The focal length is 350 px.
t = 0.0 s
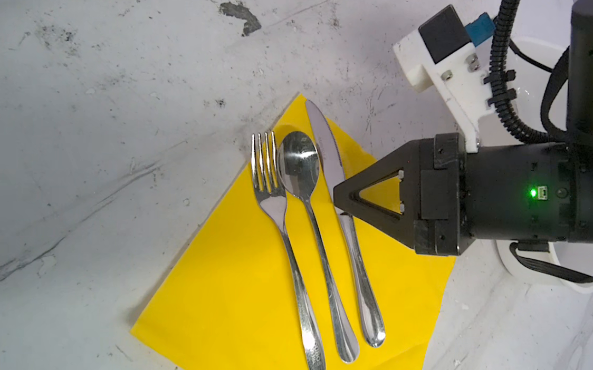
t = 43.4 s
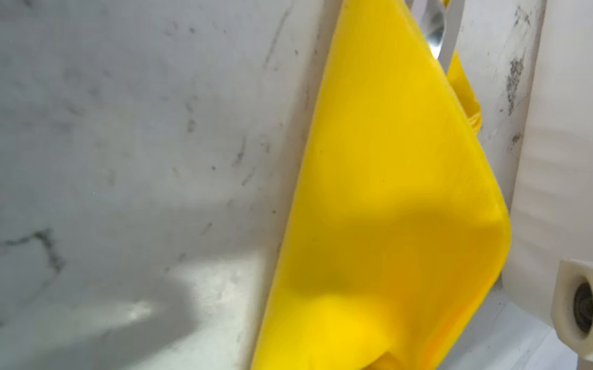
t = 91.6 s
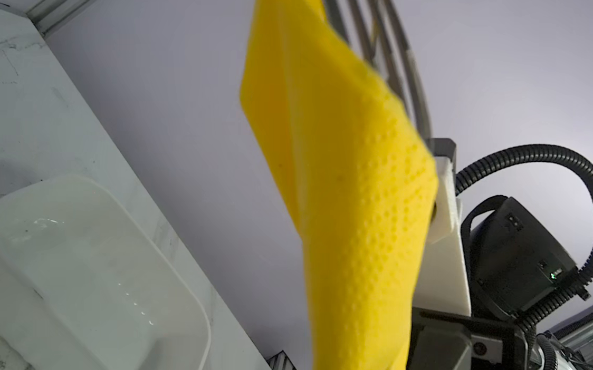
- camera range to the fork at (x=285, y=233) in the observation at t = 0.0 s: 0.259 metres
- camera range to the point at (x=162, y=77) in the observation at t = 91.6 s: 0.695 metres
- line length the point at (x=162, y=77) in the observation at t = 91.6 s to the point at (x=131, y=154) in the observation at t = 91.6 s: 0.149 metres
